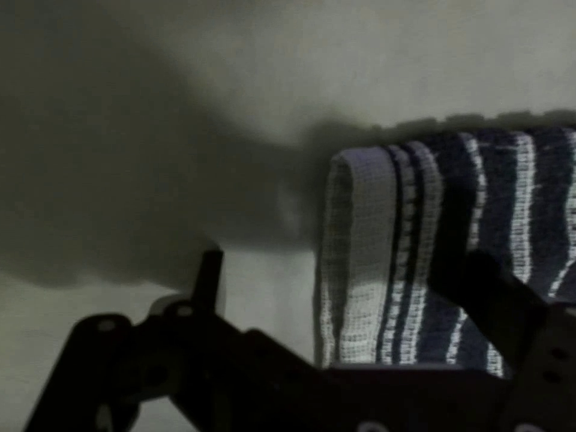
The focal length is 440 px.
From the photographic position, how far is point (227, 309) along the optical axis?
162 mm

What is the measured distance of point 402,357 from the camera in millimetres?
176

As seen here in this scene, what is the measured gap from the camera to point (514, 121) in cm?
16.5

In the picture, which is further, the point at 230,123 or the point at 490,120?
the point at 490,120

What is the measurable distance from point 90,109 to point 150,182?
2.8 centimetres

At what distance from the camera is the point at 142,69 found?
0.429ft

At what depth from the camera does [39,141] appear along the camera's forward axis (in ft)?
0.427

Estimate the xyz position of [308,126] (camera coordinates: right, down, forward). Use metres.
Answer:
(0.007, -0.030, 0.148)

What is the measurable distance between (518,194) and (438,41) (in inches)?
2.34

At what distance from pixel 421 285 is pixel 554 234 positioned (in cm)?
5.1

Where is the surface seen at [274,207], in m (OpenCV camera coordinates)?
(-0.005, -0.003, 0.154)

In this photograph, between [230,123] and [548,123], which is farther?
[548,123]

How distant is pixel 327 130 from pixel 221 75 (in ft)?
0.129

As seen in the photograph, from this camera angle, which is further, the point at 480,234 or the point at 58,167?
the point at 480,234

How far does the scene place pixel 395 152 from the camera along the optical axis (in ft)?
0.479

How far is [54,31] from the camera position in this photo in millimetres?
123

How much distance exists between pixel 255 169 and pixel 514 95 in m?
0.097

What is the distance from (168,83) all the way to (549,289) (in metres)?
0.159

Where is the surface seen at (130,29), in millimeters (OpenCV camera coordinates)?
(-46, -55, 127)

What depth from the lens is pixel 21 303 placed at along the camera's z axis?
0.473 feet

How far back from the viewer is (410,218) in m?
0.148
